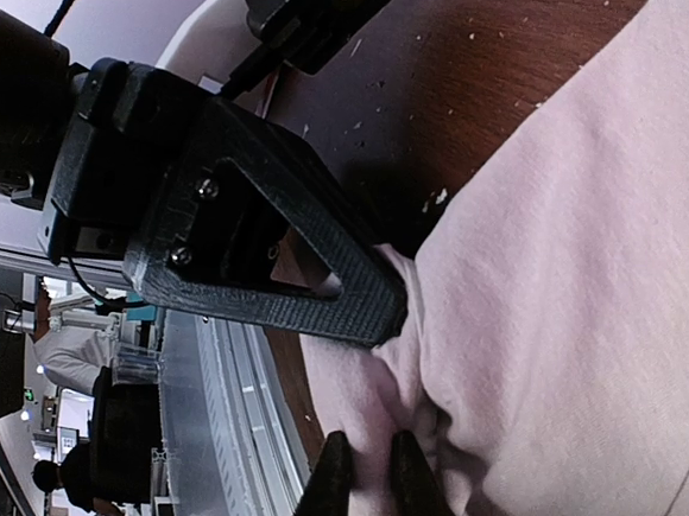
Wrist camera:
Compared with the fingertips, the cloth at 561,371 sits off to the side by 3.2 centimetres right.
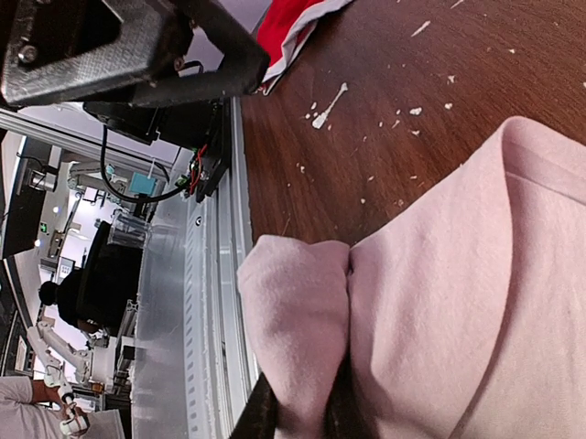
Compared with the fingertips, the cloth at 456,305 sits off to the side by 3.8 centimetres right.
